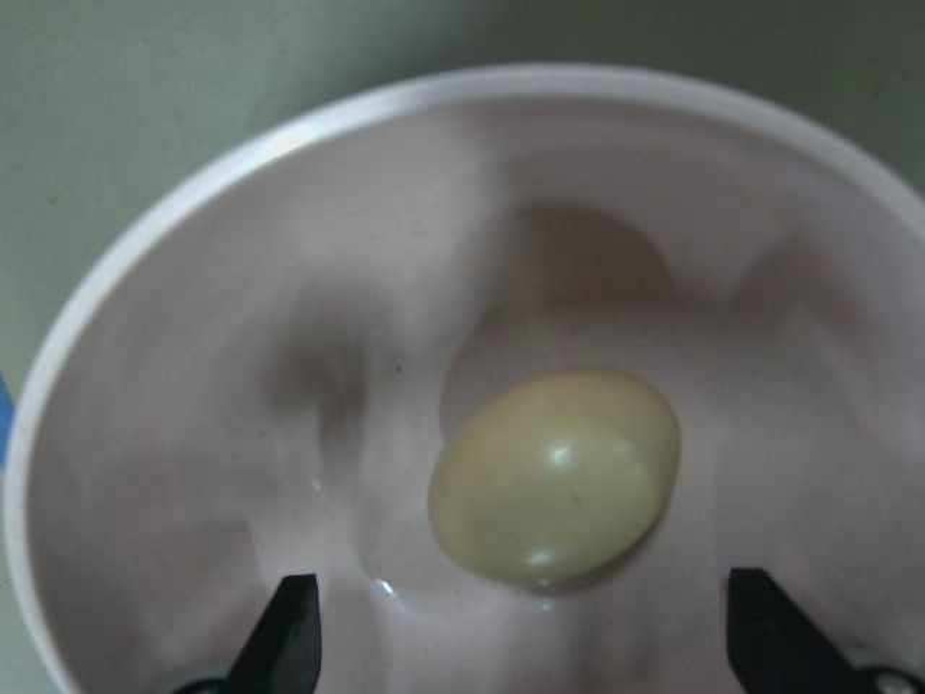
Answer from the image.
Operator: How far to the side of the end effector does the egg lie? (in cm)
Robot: 0.6 cm to the right
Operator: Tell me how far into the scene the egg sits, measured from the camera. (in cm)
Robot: 13.5 cm
